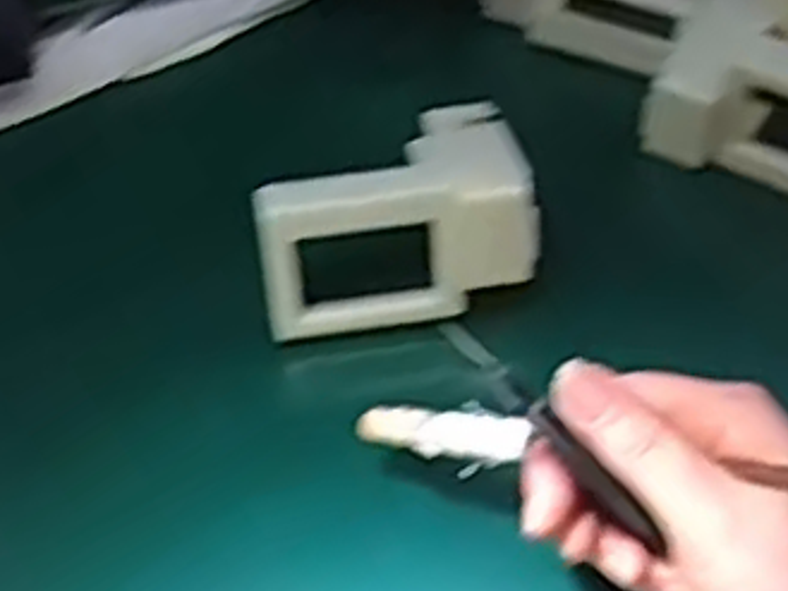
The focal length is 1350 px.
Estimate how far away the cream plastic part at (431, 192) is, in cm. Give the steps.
Opposite edges: (256, 240), (536, 194)
Physical size ≈ 11.0 cm
Apparent size = sqrt((536 - 256)^2 + (240 - 194)^2) = 284 px
Depth = focal length * physical size / apparent size = 1350 * 11.0 / 284 = 52.3 cm
